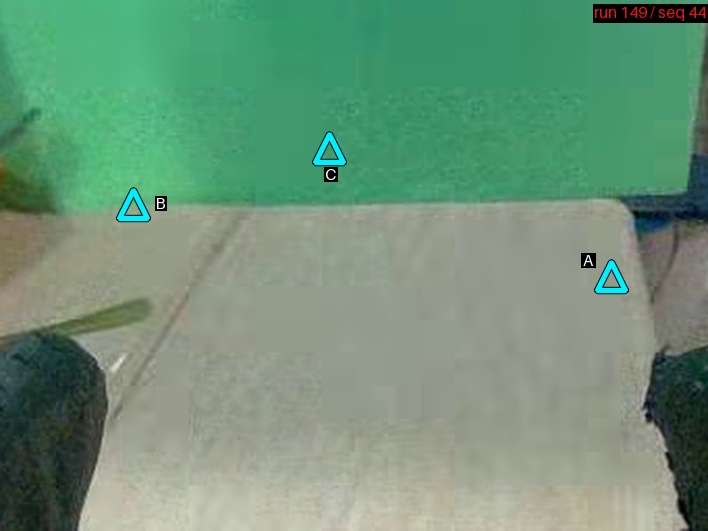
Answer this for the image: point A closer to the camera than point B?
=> Yes.
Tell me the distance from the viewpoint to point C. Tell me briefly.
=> The depth at point C is 487 millimeters.
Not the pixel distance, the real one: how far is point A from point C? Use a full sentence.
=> Point A and point C sit about 174 millimeters from each other.
